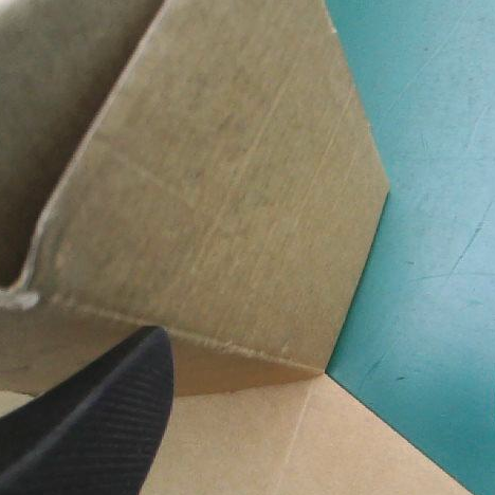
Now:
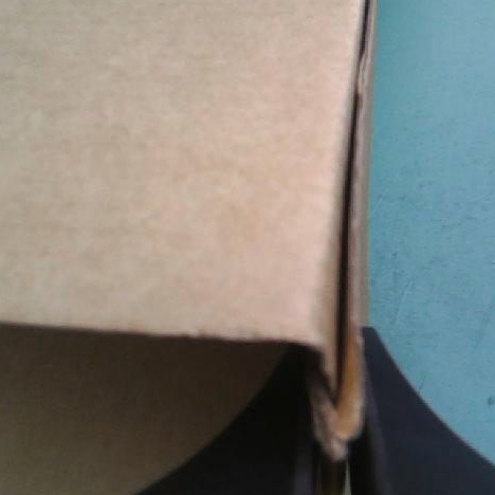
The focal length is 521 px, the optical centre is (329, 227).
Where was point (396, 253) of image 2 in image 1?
[472, 77]
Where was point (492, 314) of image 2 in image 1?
out of view
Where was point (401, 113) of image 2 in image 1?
out of view
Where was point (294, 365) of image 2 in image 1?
on the gripper
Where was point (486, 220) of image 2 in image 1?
out of view
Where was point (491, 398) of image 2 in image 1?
out of view
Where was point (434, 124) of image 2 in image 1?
out of view
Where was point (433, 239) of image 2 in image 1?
out of view
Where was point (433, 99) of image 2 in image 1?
out of view
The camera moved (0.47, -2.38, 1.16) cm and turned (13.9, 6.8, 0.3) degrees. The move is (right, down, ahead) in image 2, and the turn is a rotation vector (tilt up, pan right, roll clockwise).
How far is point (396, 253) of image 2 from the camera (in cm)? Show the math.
Same point in image 1: (472, 77)
Lens distortion: small
Corrected for the turn = (472, 77) rotated by (-13.9, -6.8, -0.3) degrees = (403, 209)
Shift in y = 209 - 253 = -44 px
Pixels from centre = 209 - 227 = -18 px
Depth = (focal length × move down - pixels from centre × move ahead) / shift = (521 × (-2.38) - (-18) × 1.16) / (-44) = (-1239.98 - (-20.88)) / (-44) = -1219.1 / (-44) = 27.7 cm
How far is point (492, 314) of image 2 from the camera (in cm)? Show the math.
Same point in image 1: out of view, so can't triangulate
Depth ≈ 26.3 cm
